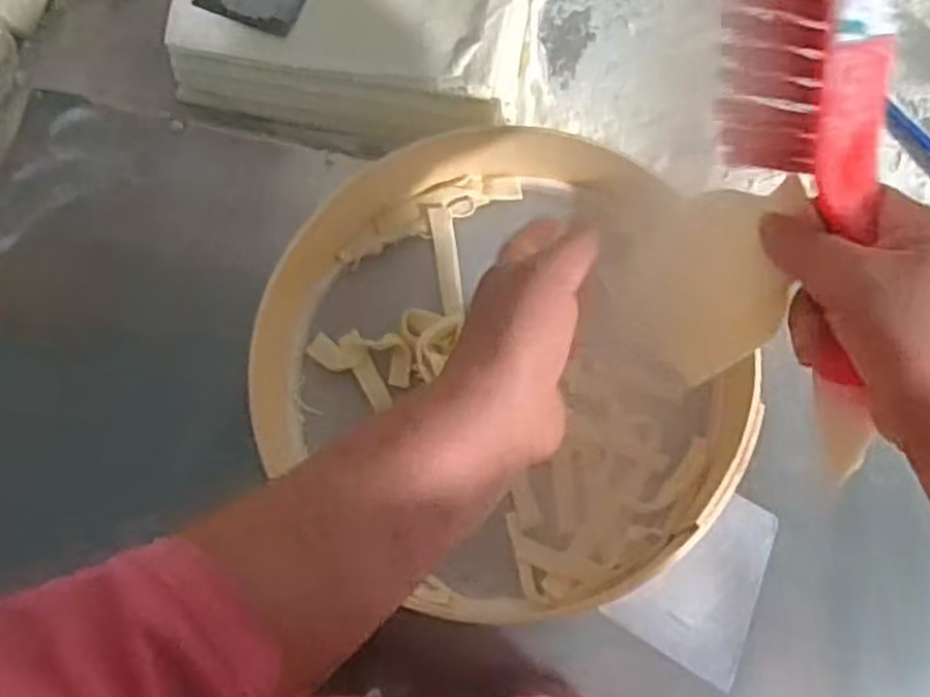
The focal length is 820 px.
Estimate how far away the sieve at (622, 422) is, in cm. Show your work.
Endpoints: (248, 375), (760, 375)
Real size ≈ 31.3 cm
Apparent size = 760 − 248 = 512 px
Distance from the camera = focal length × real size ÷ apparent size = 820 × 31.3 ÷ 512 = 50.1 cm
